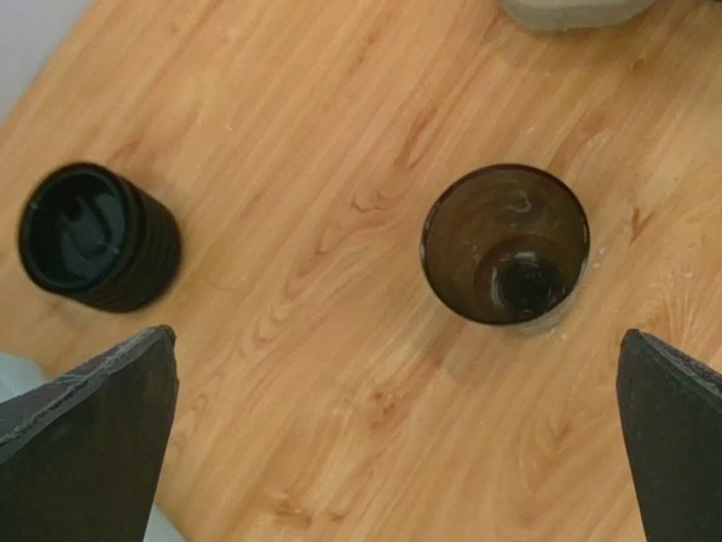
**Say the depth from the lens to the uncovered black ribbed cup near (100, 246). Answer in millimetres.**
Roughly 525 millimetres.

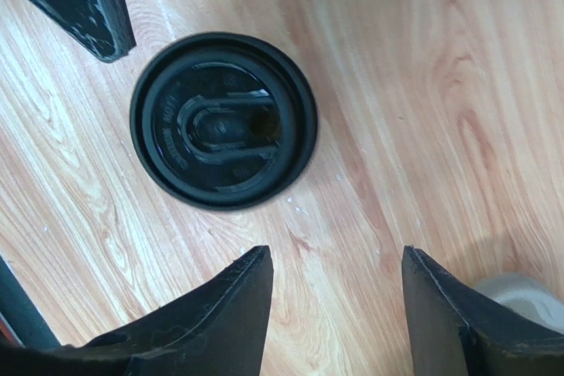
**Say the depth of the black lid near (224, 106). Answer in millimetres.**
Roughly 206 millimetres.

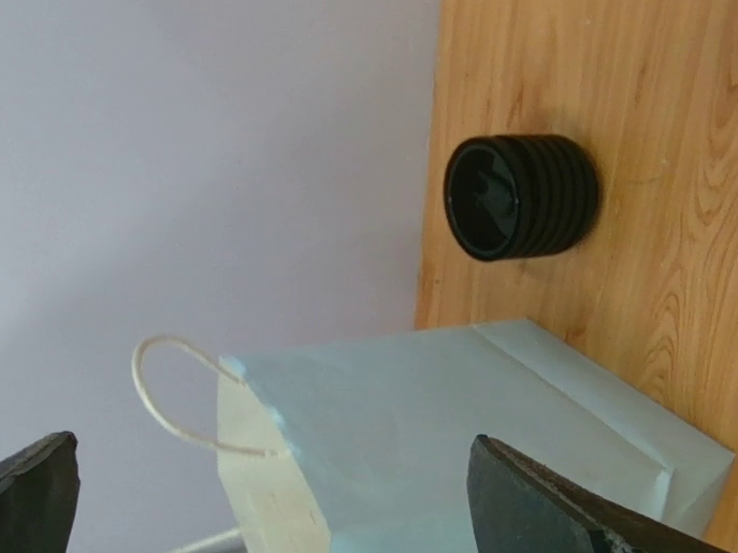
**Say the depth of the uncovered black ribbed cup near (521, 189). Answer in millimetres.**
Roughly 465 millimetres.

